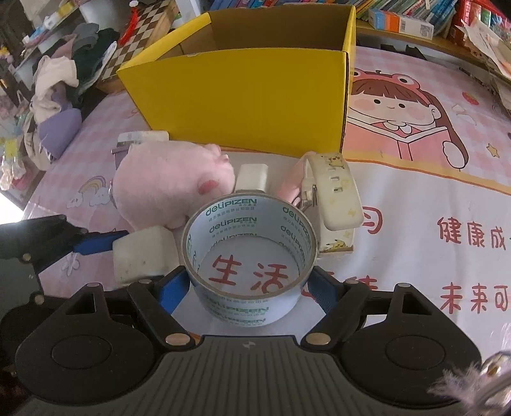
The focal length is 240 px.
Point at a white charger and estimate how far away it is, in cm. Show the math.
Position in the image: (251, 176)
Endpoints: (237, 177), (267, 177)
Size in pixels = 267 - 237 = 30 px
Physical size ≈ 2.7 cm
Distance = focal length × physical size / size in pixels = 240 × 2.7 / 30 = 21.6 cm
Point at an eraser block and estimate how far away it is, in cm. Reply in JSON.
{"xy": [143, 253], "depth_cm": 17.8}
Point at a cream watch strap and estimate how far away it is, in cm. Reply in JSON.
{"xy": [336, 198], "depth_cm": 11.3}
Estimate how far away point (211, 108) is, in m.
0.217
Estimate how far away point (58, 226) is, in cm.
15.5
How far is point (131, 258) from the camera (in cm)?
17.8
